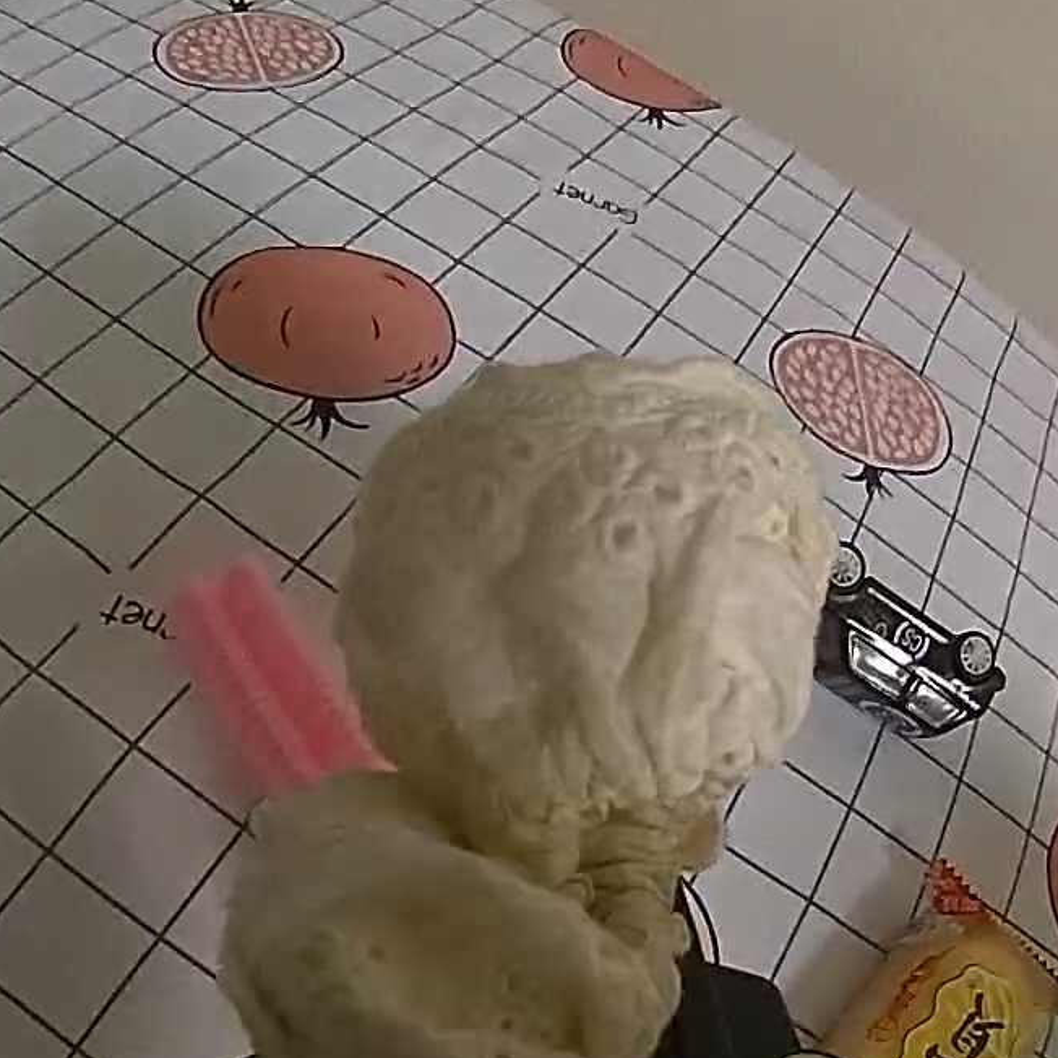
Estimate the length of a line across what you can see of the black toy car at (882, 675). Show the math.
Physical size ≈ 2.9 cm
Endpoints: (861, 708), (923, 614)
Size in the image = √((923 - 861)² + (708 - 614)²) = 113 px
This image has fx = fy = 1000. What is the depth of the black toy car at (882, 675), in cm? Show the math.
Depth = focal length × physical size / size in the image = 1000 × 2.9 / 113 = 25.7 cm
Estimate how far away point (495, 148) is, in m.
0.322
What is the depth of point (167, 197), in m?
0.270
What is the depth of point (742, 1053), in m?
0.084
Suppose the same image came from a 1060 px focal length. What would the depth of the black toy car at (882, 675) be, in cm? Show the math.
Depth = focal length × physical size / size in the image = 1060 × 2.9 / 113 = 27.2 cm
